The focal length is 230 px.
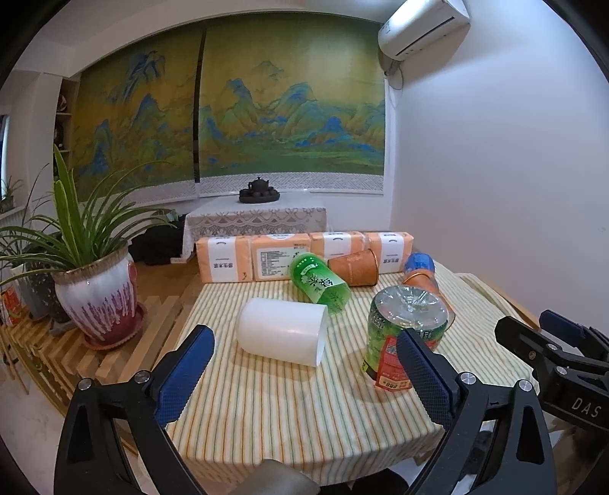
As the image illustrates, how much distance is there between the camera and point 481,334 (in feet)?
0.929

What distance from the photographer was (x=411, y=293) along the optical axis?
0.233 m

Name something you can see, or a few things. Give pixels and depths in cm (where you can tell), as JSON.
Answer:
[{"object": "orange paper cup", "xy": [441, 296]}, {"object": "white cup", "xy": [282, 331], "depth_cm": 23.8}, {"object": "green bottle", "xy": [320, 284], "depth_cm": 34.8}, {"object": "potted plant", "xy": [95, 297]}]

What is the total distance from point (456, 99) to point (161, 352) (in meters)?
1.600

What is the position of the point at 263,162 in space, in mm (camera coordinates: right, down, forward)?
(-322, -730, 1651)

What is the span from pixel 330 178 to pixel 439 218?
887 mm

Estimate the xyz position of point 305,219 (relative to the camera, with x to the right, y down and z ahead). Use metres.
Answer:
(0.001, -0.191, 1.122)

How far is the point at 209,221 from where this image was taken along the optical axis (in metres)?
1.081

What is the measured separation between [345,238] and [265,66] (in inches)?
67.64

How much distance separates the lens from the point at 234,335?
0.311 meters

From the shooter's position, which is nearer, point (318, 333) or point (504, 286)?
point (318, 333)

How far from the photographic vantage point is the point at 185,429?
0.542 feet

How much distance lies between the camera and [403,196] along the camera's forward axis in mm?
1673

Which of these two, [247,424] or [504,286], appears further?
[504,286]

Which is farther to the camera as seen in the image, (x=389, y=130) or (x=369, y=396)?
(x=389, y=130)

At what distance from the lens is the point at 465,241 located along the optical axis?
1.045 m

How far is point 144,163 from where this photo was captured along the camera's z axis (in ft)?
4.825

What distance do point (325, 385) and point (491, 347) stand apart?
0.857ft
